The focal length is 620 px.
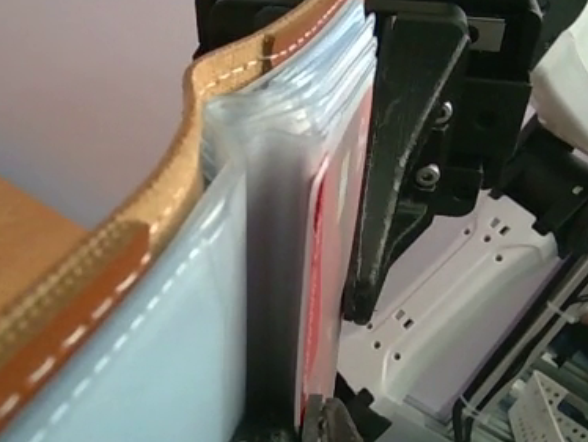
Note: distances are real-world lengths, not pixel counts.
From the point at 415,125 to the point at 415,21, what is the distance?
3.3 centimetres

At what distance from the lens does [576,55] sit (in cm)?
34.3

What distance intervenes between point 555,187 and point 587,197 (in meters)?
0.023

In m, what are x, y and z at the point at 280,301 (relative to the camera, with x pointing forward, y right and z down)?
(0.087, -0.002, 0.011)

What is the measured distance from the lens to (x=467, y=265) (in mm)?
483

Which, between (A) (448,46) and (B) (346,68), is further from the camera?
(A) (448,46)

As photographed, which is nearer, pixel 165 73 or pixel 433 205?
pixel 433 205

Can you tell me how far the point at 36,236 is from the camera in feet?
2.286

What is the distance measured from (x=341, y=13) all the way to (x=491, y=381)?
79.9 cm

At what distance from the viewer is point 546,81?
0.348m

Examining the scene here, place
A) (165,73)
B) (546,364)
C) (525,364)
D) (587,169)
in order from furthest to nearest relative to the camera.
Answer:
(546,364)
(525,364)
(165,73)
(587,169)

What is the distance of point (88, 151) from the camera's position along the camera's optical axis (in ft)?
2.544

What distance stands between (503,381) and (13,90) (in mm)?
734

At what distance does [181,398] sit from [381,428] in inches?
18.04

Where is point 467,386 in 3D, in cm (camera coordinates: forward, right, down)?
(83.6, 23.6, 22.4)

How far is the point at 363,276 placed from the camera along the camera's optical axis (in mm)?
125

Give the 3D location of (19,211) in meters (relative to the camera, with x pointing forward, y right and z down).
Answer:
(0.720, -0.322, -0.011)

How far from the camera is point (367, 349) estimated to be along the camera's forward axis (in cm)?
49.0

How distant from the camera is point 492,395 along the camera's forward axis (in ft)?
2.703

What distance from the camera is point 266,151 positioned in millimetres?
80

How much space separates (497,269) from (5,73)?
62.7 centimetres

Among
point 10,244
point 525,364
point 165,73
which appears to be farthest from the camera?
point 525,364
